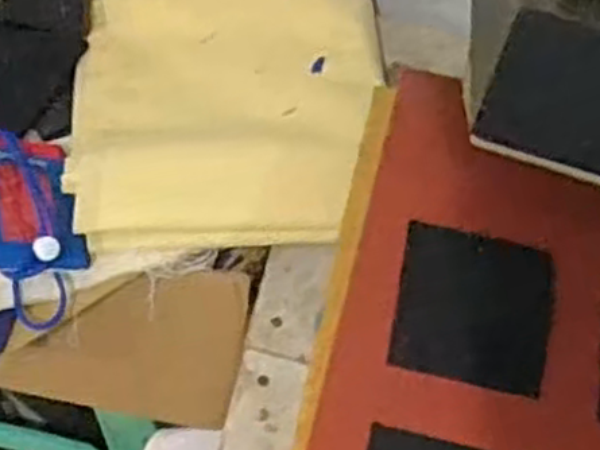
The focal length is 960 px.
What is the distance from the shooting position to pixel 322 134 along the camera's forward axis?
0.709 metres

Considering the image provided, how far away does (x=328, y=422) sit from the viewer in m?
0.535

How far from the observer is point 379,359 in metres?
0.557

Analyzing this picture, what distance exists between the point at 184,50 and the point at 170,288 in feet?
0.697

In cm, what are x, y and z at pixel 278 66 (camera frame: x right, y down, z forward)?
(-1.8, -12.6, 77.6)

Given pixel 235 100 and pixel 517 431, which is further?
pixel 235 100

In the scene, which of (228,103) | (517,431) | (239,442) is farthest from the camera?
(228,103)

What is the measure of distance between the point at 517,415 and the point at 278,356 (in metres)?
0.208

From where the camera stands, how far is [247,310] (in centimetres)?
72.2

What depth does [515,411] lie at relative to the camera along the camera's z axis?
543 millimetres

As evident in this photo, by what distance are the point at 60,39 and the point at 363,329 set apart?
0.403m

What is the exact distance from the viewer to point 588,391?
1.855 ft

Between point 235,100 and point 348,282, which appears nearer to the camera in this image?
point 348,282

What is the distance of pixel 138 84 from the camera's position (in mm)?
785

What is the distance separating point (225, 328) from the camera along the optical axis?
725 mm

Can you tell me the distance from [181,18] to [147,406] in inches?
12.88

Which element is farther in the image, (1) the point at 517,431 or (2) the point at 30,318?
(2) the point at 30,318

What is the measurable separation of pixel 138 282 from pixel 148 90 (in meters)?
0.168

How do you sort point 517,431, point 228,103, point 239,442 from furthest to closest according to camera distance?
point 228,103
point 239,442
point 517,431

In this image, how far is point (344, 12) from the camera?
79.4cm

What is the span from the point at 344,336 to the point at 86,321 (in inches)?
9.30

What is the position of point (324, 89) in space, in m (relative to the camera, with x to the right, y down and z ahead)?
(0.018, -0.104, 0.750)

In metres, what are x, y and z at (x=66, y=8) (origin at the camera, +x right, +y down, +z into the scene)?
(-0.196, -0.181, 0.809)
